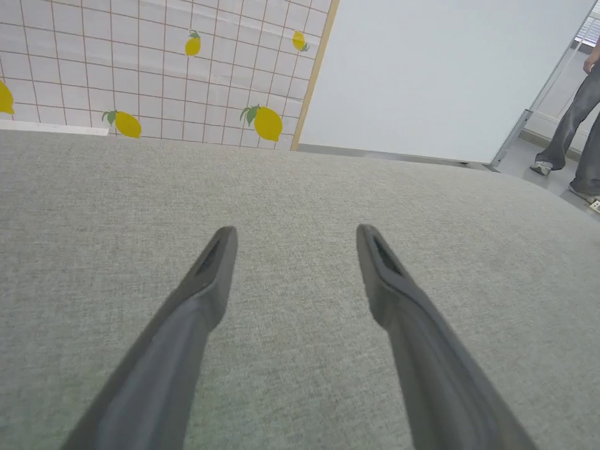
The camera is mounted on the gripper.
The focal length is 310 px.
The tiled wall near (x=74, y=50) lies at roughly 55.1 cm from the camera.
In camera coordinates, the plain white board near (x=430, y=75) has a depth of 107.7 cm.
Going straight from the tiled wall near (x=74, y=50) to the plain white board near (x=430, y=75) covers 106.8 cm.
